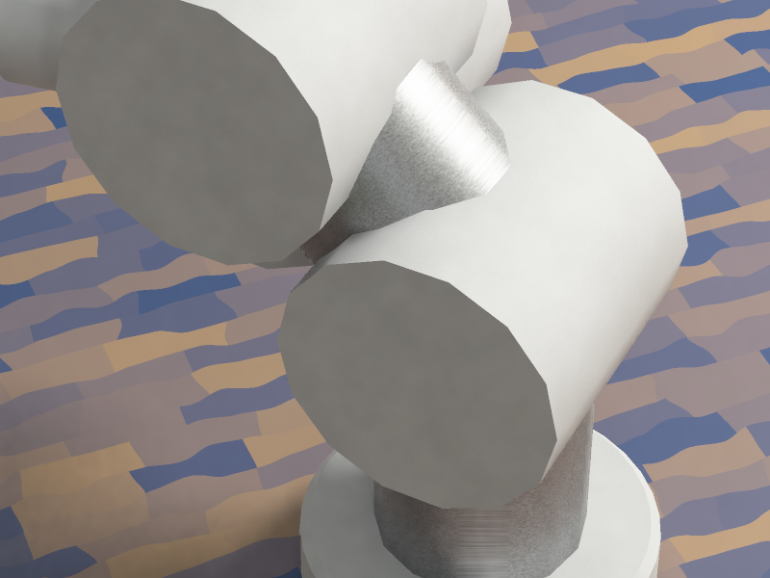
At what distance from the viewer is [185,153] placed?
81.6cm

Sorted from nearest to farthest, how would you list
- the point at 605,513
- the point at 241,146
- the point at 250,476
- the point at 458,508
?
the point at 241,146 < the point at 458,508 < the point at 605,513 < the point at 250,476

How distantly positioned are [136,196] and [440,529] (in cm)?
17.4

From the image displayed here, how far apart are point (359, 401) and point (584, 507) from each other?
0.128 metres

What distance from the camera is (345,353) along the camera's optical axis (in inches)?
32.97

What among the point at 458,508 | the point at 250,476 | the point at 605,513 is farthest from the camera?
the point at 250,476

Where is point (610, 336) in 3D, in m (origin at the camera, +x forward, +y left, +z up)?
(0.840, -0.080, -0.017)

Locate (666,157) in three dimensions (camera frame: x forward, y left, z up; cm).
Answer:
(118.3, -14.0, 6.5)

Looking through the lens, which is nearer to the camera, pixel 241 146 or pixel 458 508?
pixel 241 146

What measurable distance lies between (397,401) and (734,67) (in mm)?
467

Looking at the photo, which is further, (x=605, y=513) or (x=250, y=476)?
(x=250, y=476)

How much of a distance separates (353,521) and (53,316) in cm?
21.9

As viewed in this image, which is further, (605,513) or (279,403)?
(279,403)

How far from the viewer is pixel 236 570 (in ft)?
3.183

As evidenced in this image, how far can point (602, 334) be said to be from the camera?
2.734 ft

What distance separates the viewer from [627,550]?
0.930m

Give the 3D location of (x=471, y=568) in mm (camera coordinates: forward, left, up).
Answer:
(906, -33, -107)

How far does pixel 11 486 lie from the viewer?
100.8cm

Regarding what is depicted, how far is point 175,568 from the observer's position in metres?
0.971

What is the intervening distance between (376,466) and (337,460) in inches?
4.13

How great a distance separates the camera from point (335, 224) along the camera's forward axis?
32.62 inches

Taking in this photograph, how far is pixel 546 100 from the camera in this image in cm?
87.1

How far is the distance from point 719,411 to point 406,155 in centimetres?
28.0
